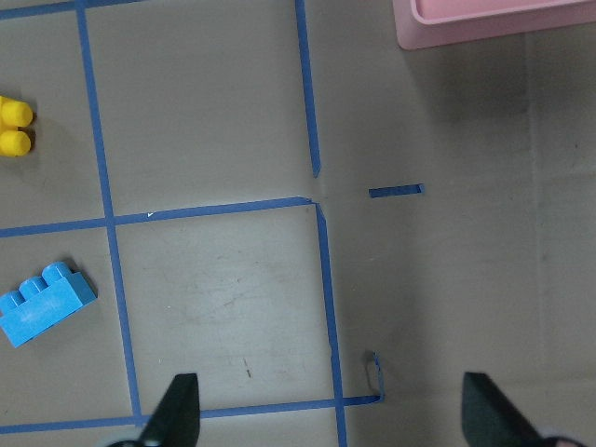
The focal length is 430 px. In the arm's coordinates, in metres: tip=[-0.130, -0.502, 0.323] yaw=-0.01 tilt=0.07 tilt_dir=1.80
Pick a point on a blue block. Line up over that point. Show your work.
Blue block: pixel (50, 297)
Where the gripper would land: (318, 262)
Gap right in the image ≈ -0.294 m
Gap up in the image ≈ -0.030 m
Image right, in the arm's axes = (cos(yaw), sin(yaw)) = (cos(-0.01), sin(-0.01)) = (1.000, -0.010)
Image up, in the arm's axes = (-sin(yaw), cos(yaw)) = (0.010, 1.000)
Move = gap right × image right + gap up × image up = -0.294 × (1.000, -0.010) + (-0.030) × (0.010, 1.000) = (-0.294, -0.027) m
Goal = tip + move = (-0.130, -0.502) + (-0.294, -0.027) = (-0.424, -0.529) m
Length of the move = √((-0.294)² + (-0.027)²) = 0.295 m
Lined up before the move (within 0.02 m)? 0.295 ≥ 0.02, so no
